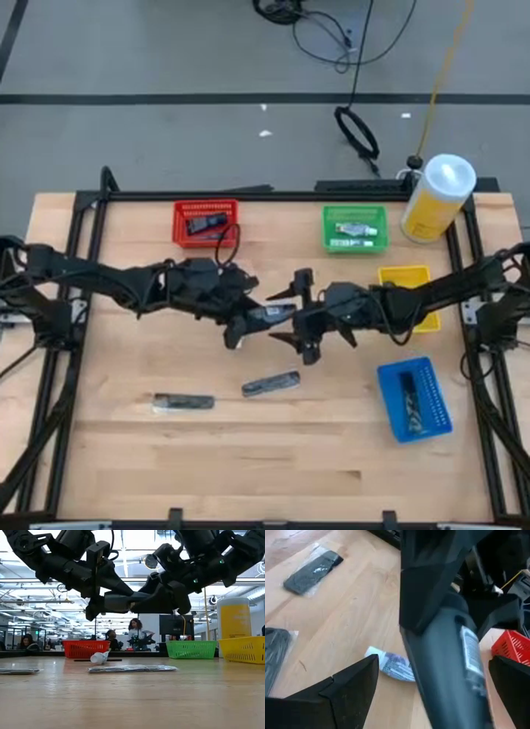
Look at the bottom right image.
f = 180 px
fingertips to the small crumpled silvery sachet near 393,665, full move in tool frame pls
Left by 0.039 m, down by 0.060 m, forward by 0.094 m.
